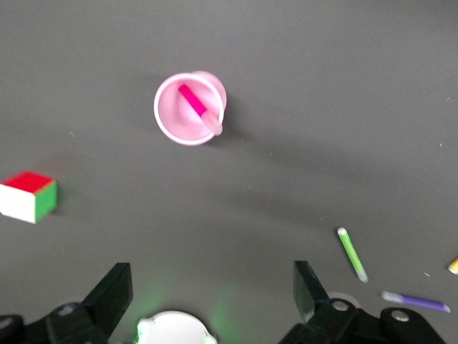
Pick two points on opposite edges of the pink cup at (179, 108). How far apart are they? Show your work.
Physical size ≈ 9.3 cm
Edges: (154, 108), (225, 108)
Size in pixels = 225 - 154 = 71 px
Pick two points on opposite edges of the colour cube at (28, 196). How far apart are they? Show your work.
Physical size ≈ 9.4 cm
Edges: (28, 171), (28, 221)
Size in pixels = 221 - 171 = 50 px
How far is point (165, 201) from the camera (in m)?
0.523
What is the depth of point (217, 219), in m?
0.530
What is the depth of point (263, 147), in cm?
46.7
